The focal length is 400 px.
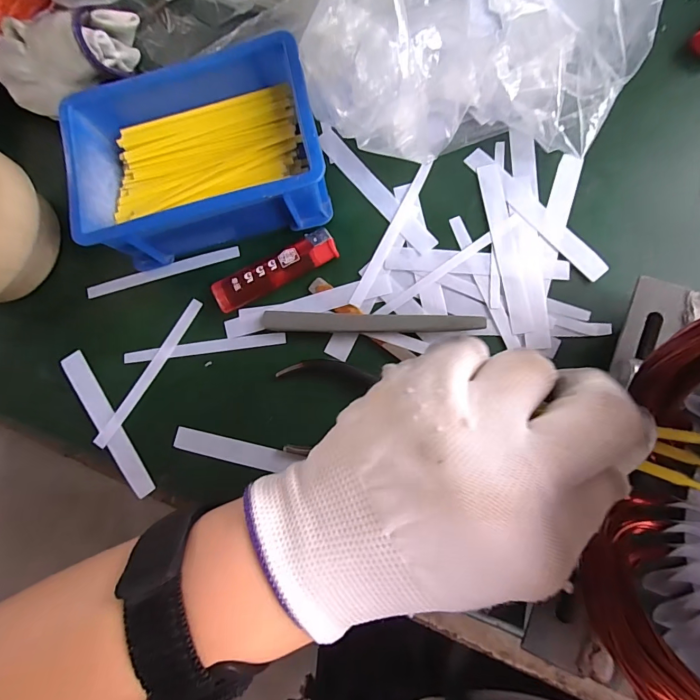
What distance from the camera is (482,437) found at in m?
0.11

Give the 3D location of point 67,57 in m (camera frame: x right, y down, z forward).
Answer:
(-0.179, -0.186, 0.249)

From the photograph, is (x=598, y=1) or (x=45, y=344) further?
(x=45, y=344)

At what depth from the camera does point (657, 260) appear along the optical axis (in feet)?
0.77

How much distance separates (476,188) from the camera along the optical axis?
0.25 metres

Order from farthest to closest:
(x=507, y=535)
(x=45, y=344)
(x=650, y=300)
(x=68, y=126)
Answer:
(x=45, y=344) > (x=68, y=126) > (x=650, y=300) > (x=507, y=535)

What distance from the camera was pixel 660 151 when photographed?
25.1 centimetres

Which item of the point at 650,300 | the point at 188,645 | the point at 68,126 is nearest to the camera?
the point at 188,645

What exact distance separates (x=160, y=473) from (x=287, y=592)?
15.1 cm

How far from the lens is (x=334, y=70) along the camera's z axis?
0.654 feet

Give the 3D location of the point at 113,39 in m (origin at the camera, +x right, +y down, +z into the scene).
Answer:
(-0.157, -0.206, 0.261)

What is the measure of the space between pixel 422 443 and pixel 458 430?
0.01 m

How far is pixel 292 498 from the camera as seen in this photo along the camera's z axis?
13.9cm

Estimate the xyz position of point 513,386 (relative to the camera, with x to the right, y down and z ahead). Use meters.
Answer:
(0.050, 0.011, 0.121)

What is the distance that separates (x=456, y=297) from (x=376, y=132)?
10.5 cm

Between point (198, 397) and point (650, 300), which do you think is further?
point (198, 397)

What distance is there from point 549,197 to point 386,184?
101 millimetres

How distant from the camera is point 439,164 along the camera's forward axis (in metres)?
0.26

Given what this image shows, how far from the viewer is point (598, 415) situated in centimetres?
10.9

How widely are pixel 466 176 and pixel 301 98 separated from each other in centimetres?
11.1

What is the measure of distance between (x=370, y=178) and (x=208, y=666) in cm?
26.0

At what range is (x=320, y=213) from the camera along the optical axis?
0.25m
